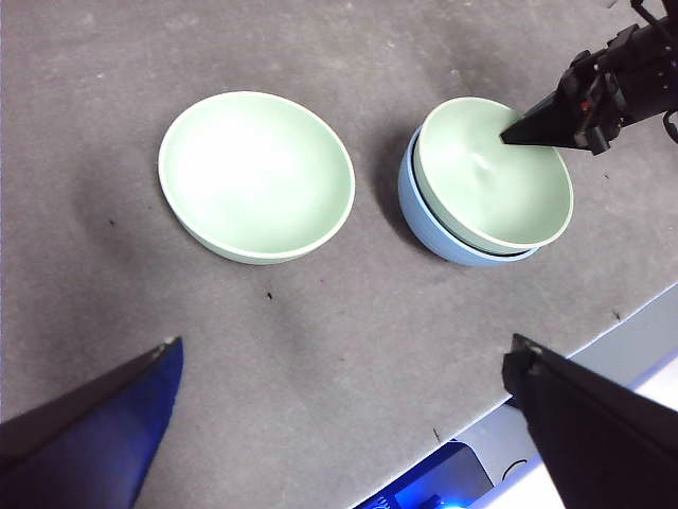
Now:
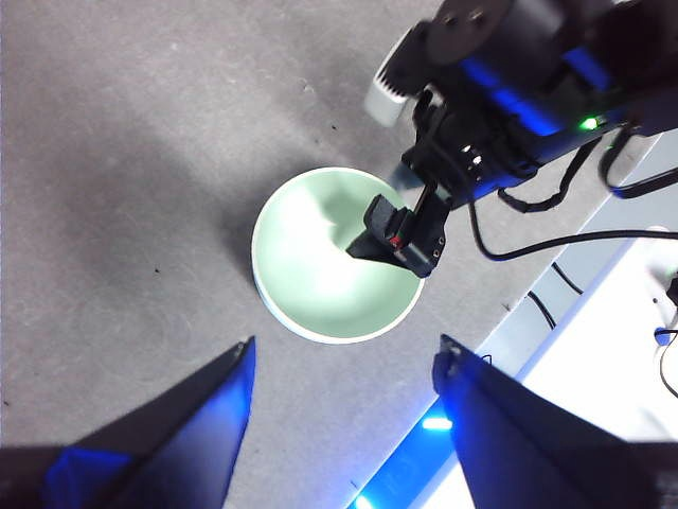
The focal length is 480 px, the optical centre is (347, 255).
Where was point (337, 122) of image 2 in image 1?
hidden
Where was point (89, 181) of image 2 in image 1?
[250, 74]
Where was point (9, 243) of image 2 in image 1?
[165, 93]
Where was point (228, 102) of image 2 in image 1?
[384, 58]
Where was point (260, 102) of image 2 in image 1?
[411, 67]
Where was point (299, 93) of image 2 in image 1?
[446, 73]
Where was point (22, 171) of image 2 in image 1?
[196, 46]
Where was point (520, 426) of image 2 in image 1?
on the gripper
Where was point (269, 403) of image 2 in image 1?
[365, 317]
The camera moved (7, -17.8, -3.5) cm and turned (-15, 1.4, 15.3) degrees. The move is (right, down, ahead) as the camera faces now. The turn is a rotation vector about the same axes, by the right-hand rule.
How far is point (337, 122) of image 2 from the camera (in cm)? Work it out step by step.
In image 1: hidden, so can't triangulate
Depth ≈ 48.4 cm
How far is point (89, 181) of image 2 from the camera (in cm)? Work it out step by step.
In image 1: (250, 74)
Lens distortion: small
Corrected for the turn = (250, 74) rotated by (15, -1.4, -15.3) degrees = (154, -48)
Shift in y = -48 − 181 = -229 px
Pixels from centre = -48 − 255 = -303 px
Depth = (focal length × move down − pixels from centre × move ahead) / shift = (480 × (-17.8) − (-303) × (-3.5)) / (-229) = (-8544 − 1060.5) / (-229) = -9604.5 / (-229) = 41.9 cm
